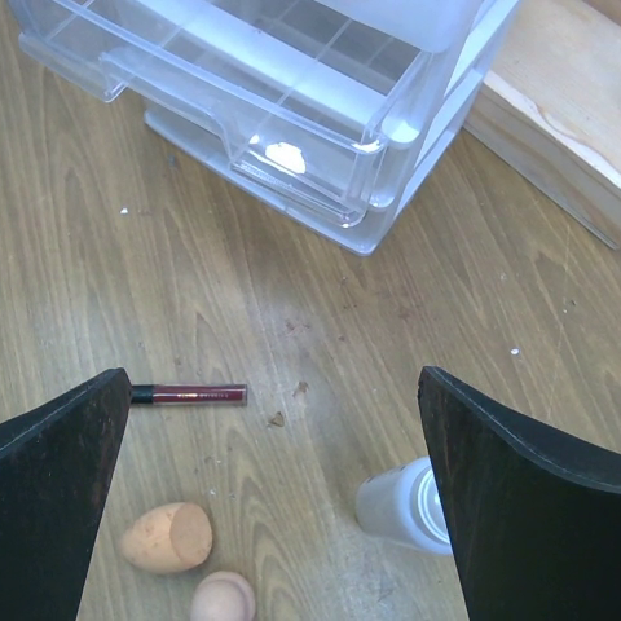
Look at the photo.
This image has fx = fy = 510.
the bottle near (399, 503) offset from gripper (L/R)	Right 5 centimeters.
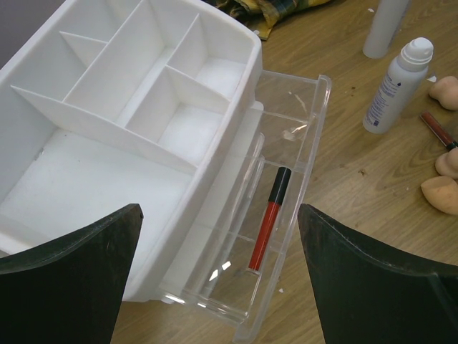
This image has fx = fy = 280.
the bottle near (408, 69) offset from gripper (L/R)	Right 22 centimeters.
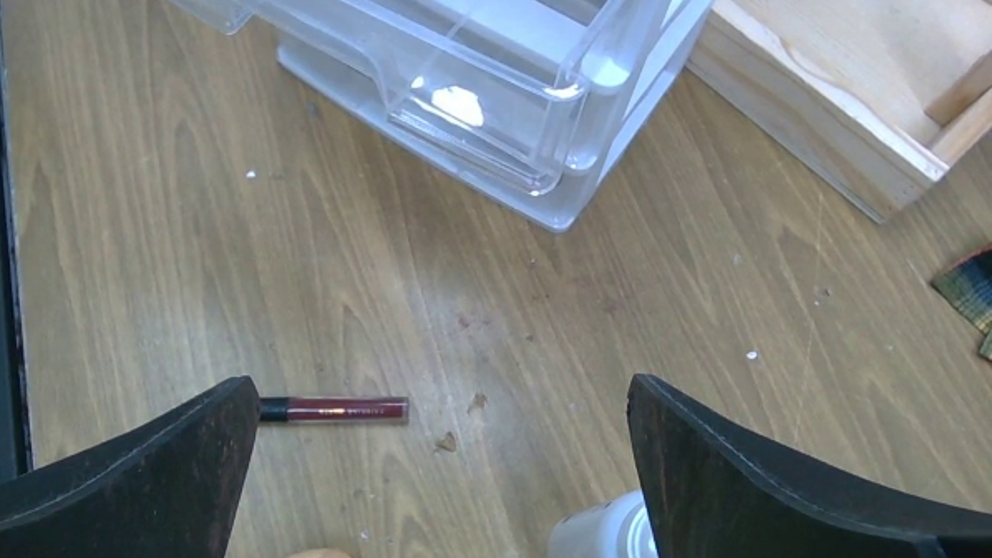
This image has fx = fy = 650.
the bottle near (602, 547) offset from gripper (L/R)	Right 5 centimeters.
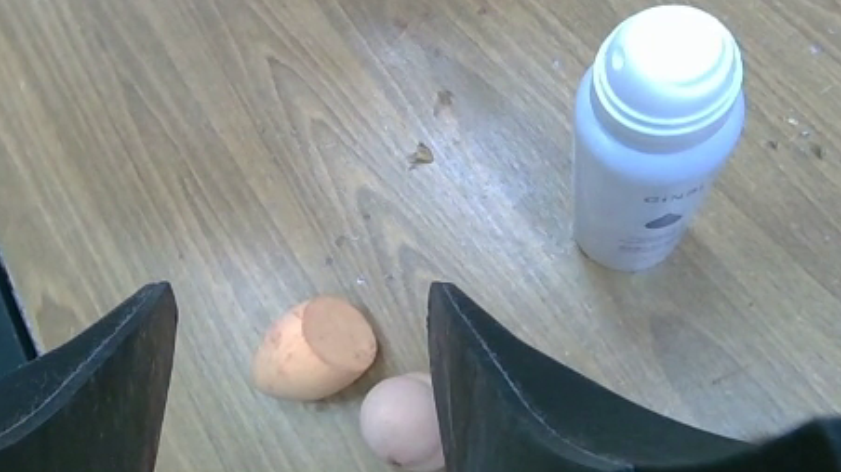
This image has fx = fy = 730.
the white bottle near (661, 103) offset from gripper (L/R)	Right 8 centimeters.
